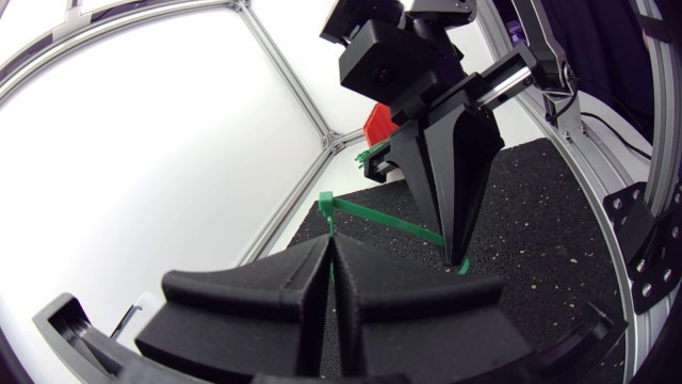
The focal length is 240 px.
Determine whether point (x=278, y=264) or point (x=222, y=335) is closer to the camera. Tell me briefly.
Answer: Point (x=222, y=335).
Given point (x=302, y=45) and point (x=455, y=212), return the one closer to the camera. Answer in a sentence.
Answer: It's point (x=455, y=212).
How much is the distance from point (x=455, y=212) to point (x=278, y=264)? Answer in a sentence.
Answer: I get 9.0 centimeters.
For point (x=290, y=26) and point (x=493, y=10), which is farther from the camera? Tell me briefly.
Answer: Point (x=290, y=26), I'd say.
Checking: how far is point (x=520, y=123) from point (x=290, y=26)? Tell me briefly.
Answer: Somewhere around 79.8 centimeters.
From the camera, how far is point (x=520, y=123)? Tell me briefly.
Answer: 41.2 centimeters, roughly.
